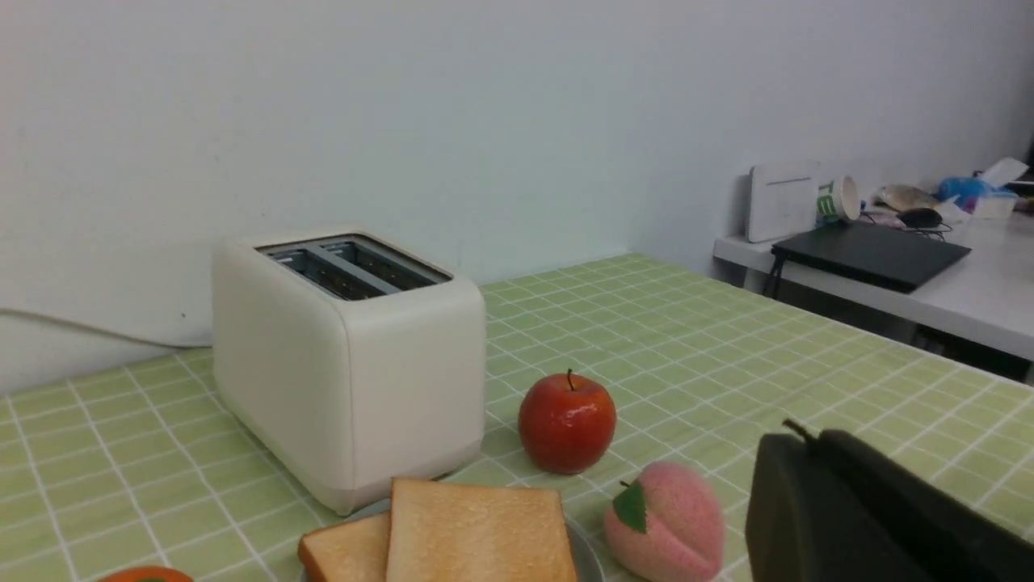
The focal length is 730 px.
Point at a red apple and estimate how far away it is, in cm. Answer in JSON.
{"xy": [566, 420], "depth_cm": 56.7}
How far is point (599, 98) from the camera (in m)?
1.033
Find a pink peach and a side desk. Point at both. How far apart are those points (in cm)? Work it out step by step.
Pink peach: pixel (664, 522), depth ≈ 46.1 cm
Side desk: pixel (985, 275), depth ≈ 133.9 cm
Offset across the image ≈ 78.0 cm
Depth offset = 133.9 - 46.1 = 87.8 cm
Distance = √(offset across the image² + depth offset²) = √(78.0² + 87.8²) = 117.4 cm
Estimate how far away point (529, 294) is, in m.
1.018
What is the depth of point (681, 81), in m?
1.137
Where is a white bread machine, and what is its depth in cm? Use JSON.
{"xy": [348, 364], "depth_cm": 46.5}
